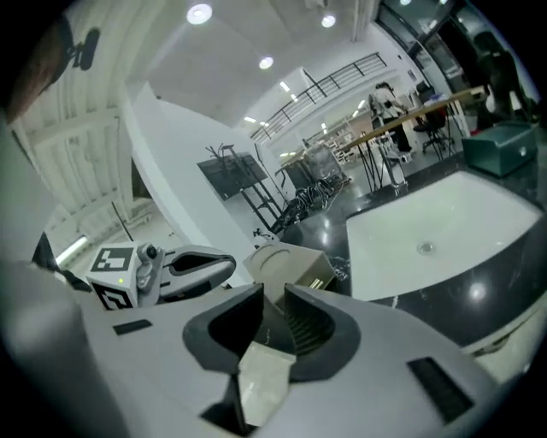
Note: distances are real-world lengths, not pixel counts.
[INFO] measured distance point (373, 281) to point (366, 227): 0.6 feet
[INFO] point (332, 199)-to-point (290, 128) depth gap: 9.6 feet
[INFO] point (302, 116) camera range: 15.1 feet
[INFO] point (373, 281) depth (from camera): 0.6 feet
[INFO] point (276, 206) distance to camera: 7.7 feet
